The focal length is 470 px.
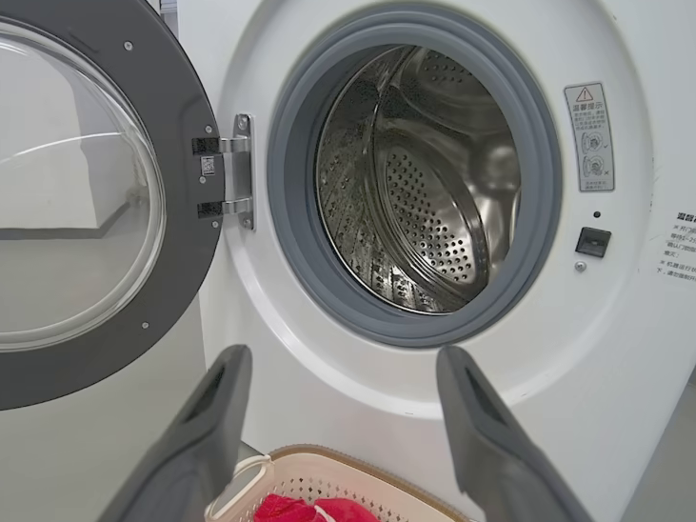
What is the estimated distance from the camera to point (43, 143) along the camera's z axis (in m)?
0.427

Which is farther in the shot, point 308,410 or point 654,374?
point 308,410

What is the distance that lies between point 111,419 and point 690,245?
89.7cm

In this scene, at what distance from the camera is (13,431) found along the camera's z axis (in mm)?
784

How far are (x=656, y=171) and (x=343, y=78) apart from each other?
0.337 meters

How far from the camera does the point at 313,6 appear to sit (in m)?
0.497

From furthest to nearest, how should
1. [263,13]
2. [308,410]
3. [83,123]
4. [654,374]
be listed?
1. [308,410]
2. [263,13]
3. [83,123]
4. [654,374]

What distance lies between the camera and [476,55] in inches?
16.29

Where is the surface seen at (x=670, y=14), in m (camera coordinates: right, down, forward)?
(0.208, -0.158, 0.325)

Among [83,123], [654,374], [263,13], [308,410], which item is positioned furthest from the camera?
[308,410]

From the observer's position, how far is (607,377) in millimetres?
393

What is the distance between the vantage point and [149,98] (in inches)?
19.58

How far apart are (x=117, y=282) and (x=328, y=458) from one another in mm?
339

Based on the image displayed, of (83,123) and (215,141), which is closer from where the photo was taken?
(83,123)

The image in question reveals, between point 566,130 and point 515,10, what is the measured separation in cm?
10.0

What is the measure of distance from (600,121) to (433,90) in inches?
18.09

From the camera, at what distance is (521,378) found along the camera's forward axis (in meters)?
0.453

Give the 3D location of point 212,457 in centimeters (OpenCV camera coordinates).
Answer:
(-2.4, 3.4, 7.7)

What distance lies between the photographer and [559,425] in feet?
1.397

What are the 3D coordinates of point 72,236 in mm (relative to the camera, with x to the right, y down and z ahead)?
(-280, -25, 469)

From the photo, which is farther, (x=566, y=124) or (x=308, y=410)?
(x=308, y=410)

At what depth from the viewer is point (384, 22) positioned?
1.505 feet

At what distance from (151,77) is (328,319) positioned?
1.076 ft
